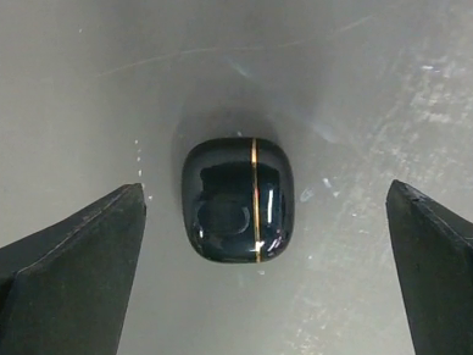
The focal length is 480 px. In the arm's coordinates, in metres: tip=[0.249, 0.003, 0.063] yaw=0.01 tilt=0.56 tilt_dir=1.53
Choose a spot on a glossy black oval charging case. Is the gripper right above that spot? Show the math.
Glossy black oval charging case: pixel (237, 179)
Spot straight below the gripper: (262, 161)
Gap right in the image ~ -0.009 m
Gap up in the image ~ -0.007 m
Image right, in the arm's axes = (cos(yaw), sin(yaw)) = (cos(0.01), sin(0.01)) = (1.000, 0.010)
Image up, in the arm's axes = (-sin(yaw), cos(yaw)) = (-0.010, 1.000)
Move = gap right * image right + gap up * image up = -0.009 * (1.000, 0.010) + (-0.007) * (-0.010, 1.000) = (-0.009, -0.007) m
Target = tip + move = (0.249, 0.003) + (-0.009, -0.007) = (0.240, -0.004) m
Length of the move = sqrt((-0.009)**2 + (-0.007)**2) = 0.011 m
Lined up (within 0.02 m)? 0.011 < 0.02, so yes
